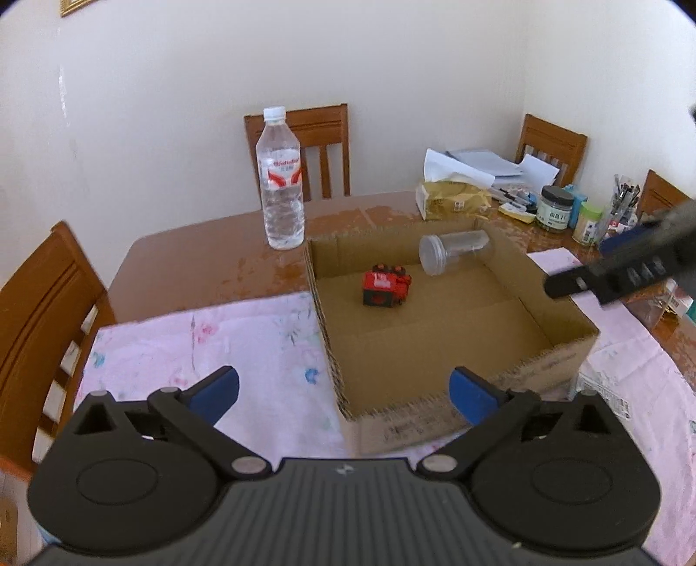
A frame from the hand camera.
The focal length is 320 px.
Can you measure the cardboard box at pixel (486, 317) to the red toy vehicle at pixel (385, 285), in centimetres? About 12.3 cm
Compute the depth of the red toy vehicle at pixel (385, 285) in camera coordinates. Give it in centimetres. About 35.5 cm
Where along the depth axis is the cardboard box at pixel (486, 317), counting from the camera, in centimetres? About 34.5 cm
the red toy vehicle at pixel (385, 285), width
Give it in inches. About 2.1 in
